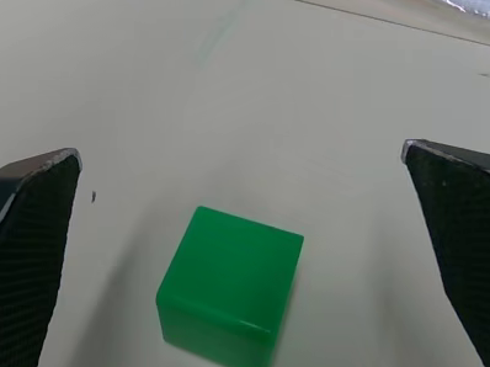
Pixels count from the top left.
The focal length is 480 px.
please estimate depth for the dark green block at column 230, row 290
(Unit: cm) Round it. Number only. 11
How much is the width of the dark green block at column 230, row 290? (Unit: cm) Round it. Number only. 3
